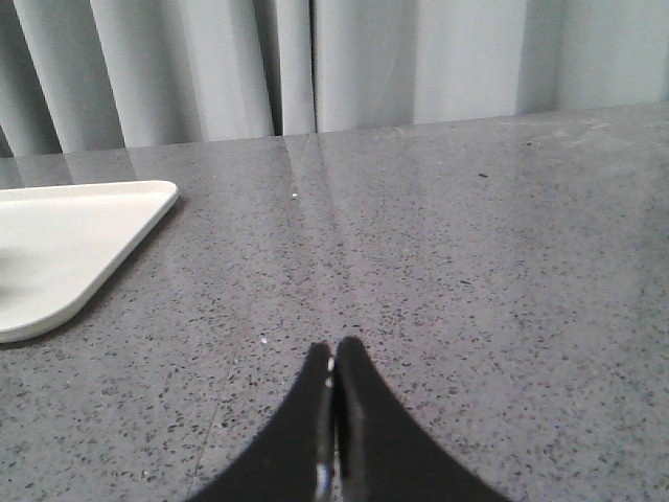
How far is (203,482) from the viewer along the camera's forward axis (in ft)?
0.63

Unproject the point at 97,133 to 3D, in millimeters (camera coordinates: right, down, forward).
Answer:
(-301, -136, 669)

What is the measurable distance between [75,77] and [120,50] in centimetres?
8.2

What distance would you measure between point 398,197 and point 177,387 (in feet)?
0.79

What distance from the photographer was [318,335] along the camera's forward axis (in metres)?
0.26

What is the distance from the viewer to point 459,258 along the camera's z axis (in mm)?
320

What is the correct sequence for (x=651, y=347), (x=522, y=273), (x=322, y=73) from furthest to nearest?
(x=322, y=73) → (x=522, y=273) → (x=651, y=347)

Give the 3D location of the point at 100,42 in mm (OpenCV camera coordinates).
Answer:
(-277, -237, 626)

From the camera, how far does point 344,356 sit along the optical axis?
103 mm

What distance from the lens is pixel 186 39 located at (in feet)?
1.99

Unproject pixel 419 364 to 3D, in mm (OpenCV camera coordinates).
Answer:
(41, 58, 237)

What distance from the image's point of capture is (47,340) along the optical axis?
0.28 meters

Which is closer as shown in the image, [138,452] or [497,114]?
[138,452]

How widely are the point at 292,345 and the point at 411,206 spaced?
182 mm

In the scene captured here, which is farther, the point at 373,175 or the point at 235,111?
the point at 235,111

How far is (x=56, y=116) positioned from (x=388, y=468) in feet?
2.28

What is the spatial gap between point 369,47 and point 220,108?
0.633 ft

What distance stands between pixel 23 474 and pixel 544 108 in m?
0.63

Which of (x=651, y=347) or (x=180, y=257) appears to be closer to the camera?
(x=651, y=347)

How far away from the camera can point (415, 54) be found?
0.62m

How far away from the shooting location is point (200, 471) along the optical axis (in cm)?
19.7

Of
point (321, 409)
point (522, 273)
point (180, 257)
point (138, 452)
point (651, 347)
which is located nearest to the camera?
point (321, 409)

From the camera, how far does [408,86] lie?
637mm
